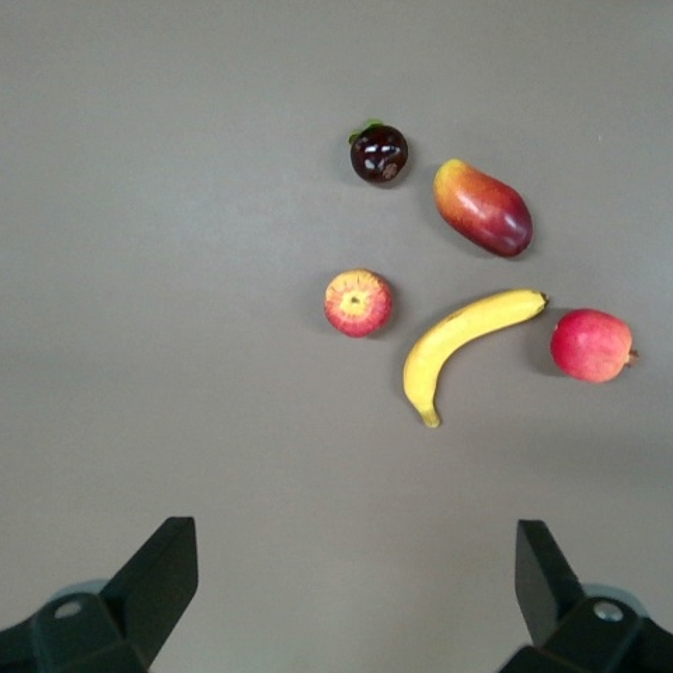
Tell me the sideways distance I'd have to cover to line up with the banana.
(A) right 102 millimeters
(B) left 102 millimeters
(A) right 102 millimeters

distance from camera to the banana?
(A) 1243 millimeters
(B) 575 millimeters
(B) 575 millimeters

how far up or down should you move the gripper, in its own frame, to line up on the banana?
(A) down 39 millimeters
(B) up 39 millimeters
(B) up 39 millimeters

